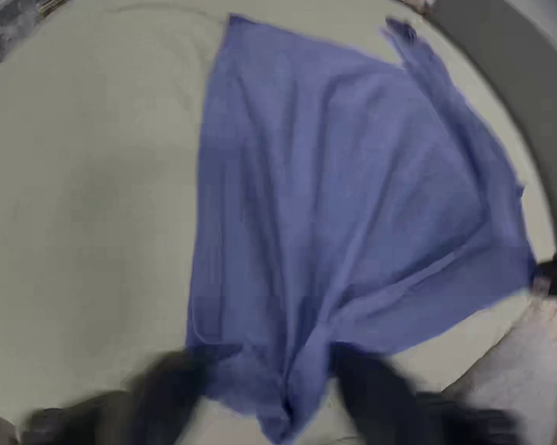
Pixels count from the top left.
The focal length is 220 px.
How far away does pixel [199, 217] sit from the point where this was shot? Answer: 13.6 centimetres
Estimate the distance that separates pixel [111, 159] and pixel [392, 306]. Answer: 24.7 centimetres
Where along the depth axis is pixel [392, 306], counting from the camera? Answer: 15.4 centimetres
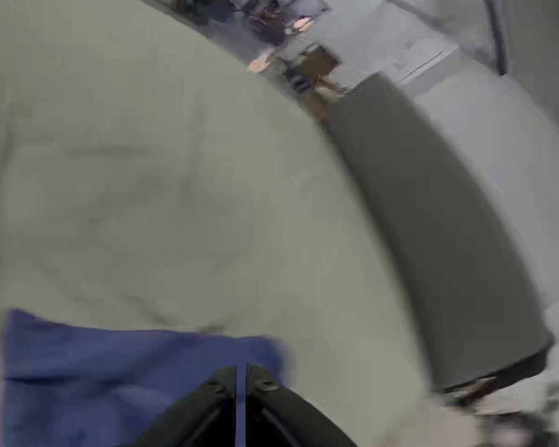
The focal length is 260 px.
How far away does pixel [415, 301] sit from the point where this was shot? Answer: 86.2 centimetres
Estimate the distance that separates pixel [415, 301] and pixel [339, 111]. Answer: 108.5 centimetres
Where along the depth axis is pixel [159, 50], counting from the camera? Answer: 56.5 centimetres
